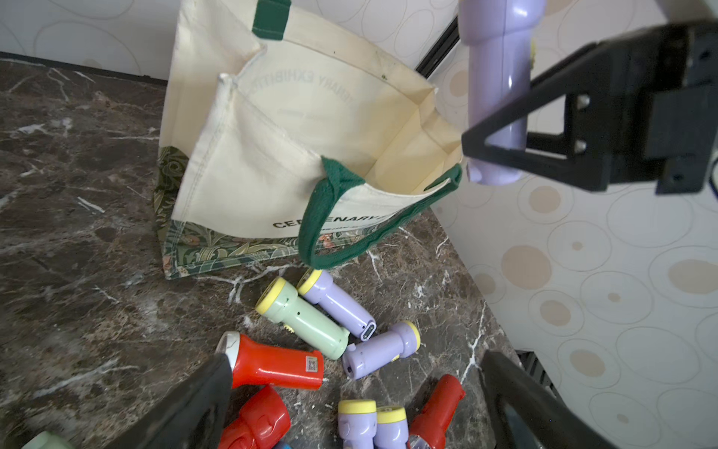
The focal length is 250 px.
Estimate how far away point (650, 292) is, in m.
0.473
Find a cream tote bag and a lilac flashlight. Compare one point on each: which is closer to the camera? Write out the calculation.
Cream tote bag: pixel (347, 150), depth ≈ 43.6 cm
Lilac flashlight: pixel (318, 287), depth ≈ 33.0 cm
Depths: 33.0 < 43.6
Answer: lilac flashlight
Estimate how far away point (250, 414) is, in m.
0.232
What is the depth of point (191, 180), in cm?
18.7
